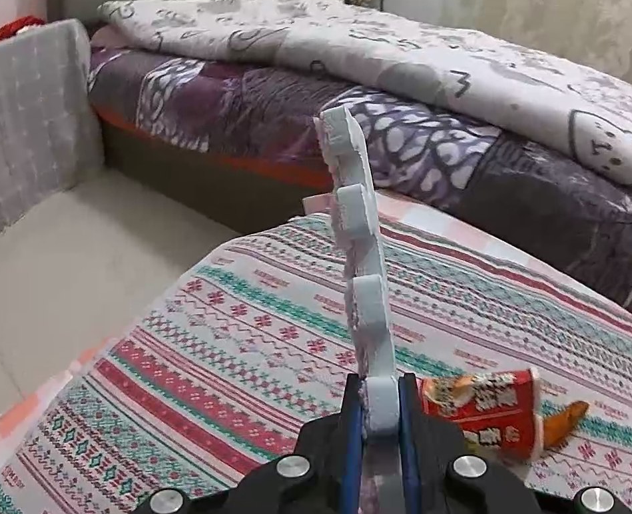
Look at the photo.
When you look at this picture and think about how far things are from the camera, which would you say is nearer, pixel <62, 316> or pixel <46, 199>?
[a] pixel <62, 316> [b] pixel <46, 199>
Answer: a
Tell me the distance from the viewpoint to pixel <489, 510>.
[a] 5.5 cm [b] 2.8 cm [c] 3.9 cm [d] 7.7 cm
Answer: a
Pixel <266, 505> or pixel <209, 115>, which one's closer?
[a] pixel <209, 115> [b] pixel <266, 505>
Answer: b
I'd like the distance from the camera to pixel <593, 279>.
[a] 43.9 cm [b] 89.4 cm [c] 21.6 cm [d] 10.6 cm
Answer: a
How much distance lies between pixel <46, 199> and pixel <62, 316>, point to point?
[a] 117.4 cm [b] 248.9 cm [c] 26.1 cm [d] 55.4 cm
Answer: d
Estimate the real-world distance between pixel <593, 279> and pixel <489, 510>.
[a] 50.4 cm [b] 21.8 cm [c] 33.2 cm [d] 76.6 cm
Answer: a
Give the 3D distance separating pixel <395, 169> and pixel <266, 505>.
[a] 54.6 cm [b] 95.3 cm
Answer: a
